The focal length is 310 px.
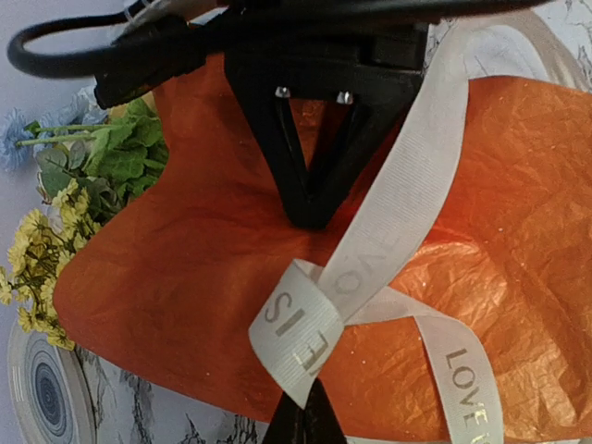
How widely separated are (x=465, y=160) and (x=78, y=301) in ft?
0.668

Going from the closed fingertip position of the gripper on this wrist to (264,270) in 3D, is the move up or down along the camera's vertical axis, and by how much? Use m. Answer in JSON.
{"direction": "up", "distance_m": 0.035}

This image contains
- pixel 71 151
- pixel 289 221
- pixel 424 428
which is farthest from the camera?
pixel 71 151

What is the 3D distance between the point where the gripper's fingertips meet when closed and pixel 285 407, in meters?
0.021

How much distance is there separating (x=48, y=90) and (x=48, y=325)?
0.993ft

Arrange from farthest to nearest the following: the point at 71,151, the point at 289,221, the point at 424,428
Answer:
the point at 71,151 > the point at 289,221 > the point at 424,428

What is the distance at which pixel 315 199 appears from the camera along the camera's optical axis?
0.430 ft

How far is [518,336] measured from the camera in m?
0.105

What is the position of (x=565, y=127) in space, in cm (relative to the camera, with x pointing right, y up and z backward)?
(10.1, 3.8, -8.5)

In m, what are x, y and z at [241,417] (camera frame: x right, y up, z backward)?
(-0.035, -0.112, -0.159)

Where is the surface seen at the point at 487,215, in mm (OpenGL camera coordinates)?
(81, 6, -121)

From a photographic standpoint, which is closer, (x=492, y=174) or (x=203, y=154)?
(x=492, y=174)

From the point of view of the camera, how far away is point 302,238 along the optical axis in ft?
0.468

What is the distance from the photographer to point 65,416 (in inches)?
8.04

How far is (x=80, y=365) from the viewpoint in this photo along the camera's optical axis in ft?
0.699

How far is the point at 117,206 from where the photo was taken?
0.195 m

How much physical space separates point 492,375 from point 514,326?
0.024m

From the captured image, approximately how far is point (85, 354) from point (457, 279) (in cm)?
29.1

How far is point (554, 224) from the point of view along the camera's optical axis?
10.2 cm

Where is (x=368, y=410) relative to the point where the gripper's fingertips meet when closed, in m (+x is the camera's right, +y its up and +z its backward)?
(0.025, -0.017, -0.011)

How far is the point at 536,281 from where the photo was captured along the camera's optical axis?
0.351 feet

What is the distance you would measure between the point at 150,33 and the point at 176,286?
0.111 metres

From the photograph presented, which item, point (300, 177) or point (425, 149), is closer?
point (425, 149)

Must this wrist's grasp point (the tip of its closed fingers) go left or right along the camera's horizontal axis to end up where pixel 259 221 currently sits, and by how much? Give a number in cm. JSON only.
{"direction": "left", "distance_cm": 2.2}

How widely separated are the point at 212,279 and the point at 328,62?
0.100m

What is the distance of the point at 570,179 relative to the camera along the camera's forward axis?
0.093 meters
